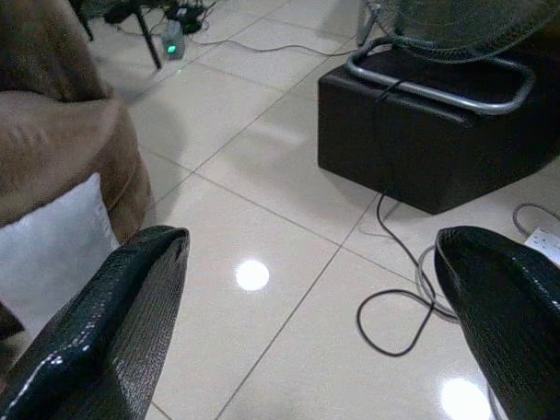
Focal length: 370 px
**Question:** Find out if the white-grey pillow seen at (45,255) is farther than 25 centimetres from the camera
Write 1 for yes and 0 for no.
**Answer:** 1

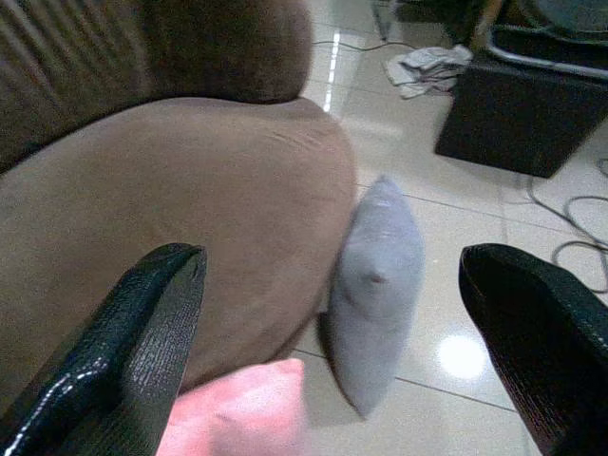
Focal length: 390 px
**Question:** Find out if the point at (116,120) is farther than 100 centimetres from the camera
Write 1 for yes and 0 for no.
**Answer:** 0

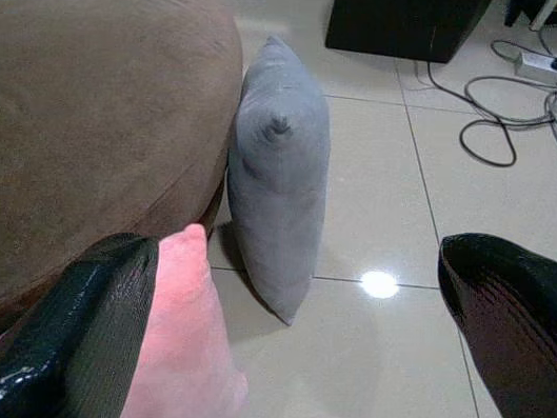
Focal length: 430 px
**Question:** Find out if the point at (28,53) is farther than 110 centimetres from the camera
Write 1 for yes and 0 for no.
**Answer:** 0

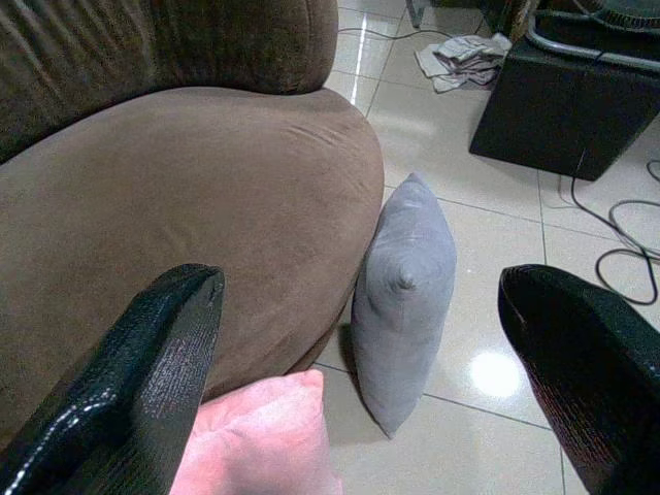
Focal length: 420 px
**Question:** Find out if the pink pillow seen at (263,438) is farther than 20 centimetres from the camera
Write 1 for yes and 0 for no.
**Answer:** 1

